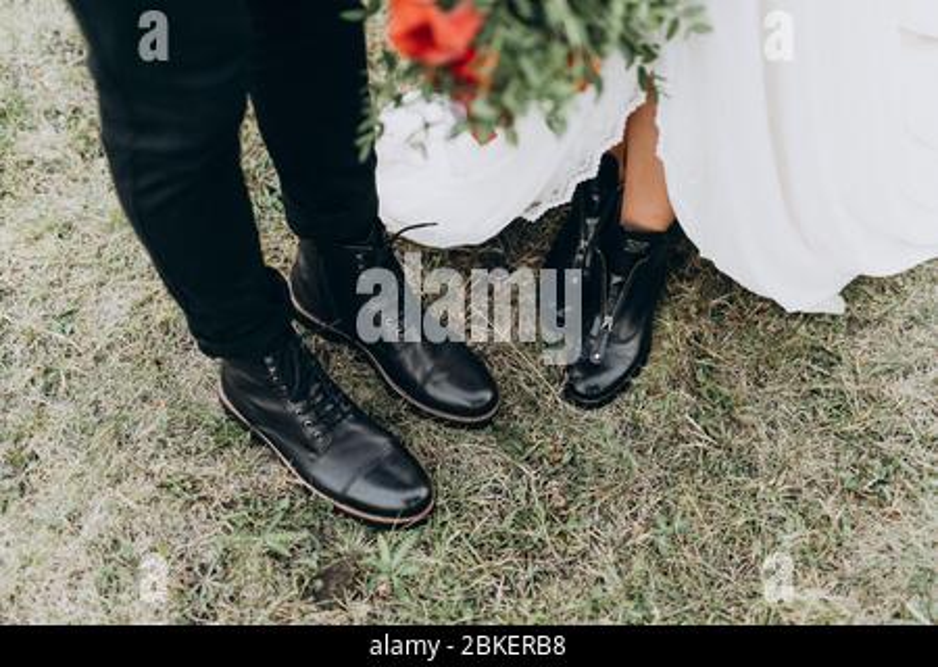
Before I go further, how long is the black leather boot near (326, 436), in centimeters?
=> 28.3cm
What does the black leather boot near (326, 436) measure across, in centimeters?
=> 10.1cm
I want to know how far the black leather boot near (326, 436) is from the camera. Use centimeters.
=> 177.1cm
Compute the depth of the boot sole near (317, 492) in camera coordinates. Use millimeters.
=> 1783mm
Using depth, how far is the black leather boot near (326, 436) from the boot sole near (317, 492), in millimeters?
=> 66mm
